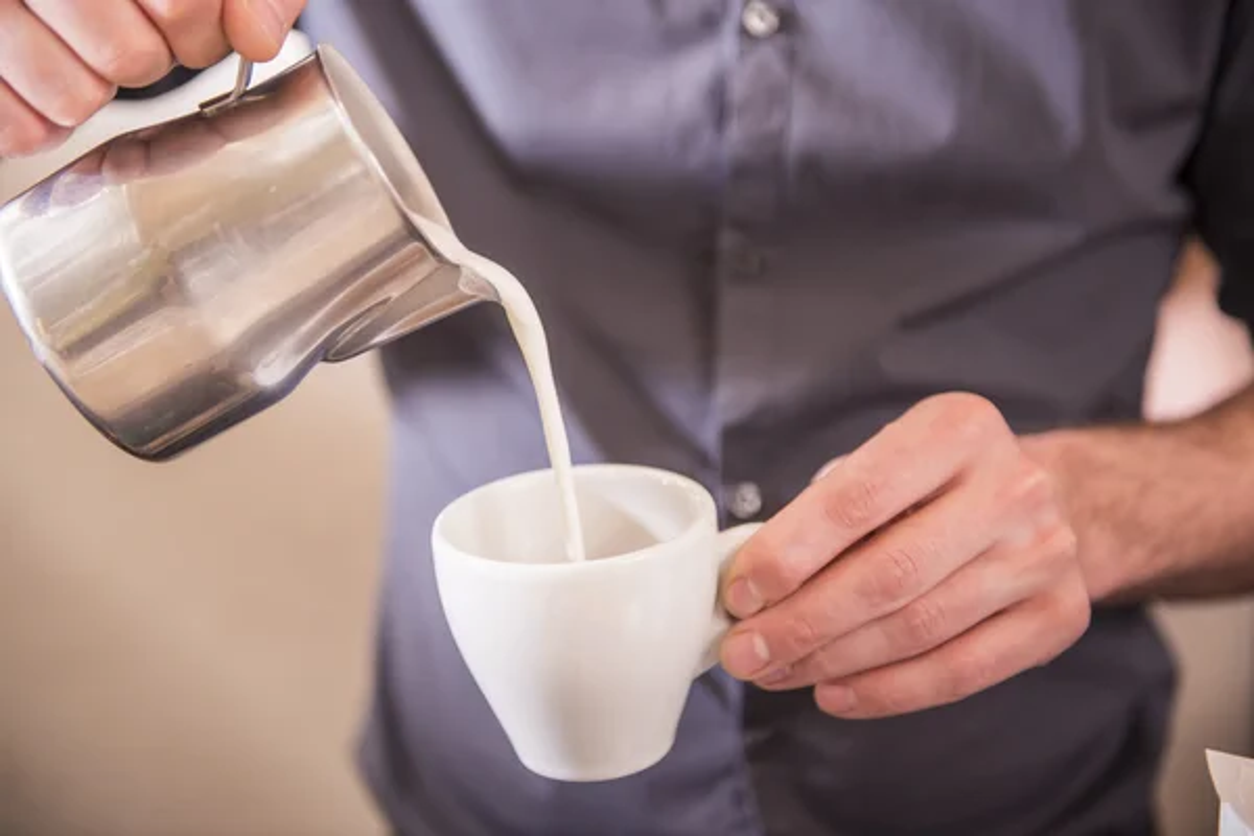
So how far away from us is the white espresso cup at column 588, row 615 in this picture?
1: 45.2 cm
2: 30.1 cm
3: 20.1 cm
1: 45.2 cm
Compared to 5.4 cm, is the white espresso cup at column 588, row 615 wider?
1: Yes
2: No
1: Yes
